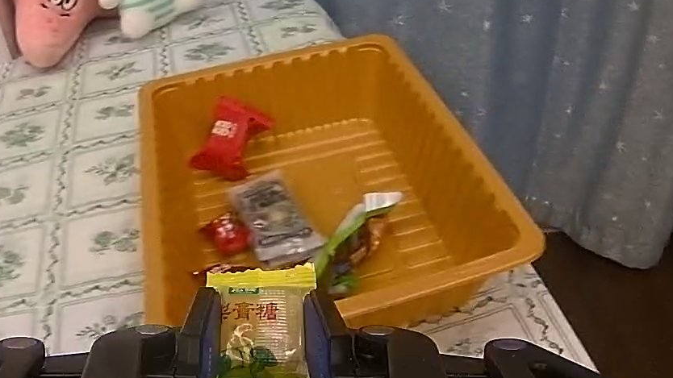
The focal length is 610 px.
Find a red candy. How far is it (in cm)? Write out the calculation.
Pixel: (229, 139)
Edge pixels: (215, 176), (248, 105)
Apparent size = √((248 - 215)² + (176 - 105)²) = 78 px
Actual size ≈ 6.5 cm
Distance = focal length · actual size / apparent size = 610 · 6.5 / 78 = 50.8 cm
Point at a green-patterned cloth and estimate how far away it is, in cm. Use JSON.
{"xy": [21, 166], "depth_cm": 53.0}
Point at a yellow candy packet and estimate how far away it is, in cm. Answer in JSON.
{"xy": [261, 328], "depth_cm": 13.5}
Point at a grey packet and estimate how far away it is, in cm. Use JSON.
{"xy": [271, 215], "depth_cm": 40.7}
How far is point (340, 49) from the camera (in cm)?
49.6
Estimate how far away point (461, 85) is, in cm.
103.0
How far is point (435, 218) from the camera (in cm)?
40.4
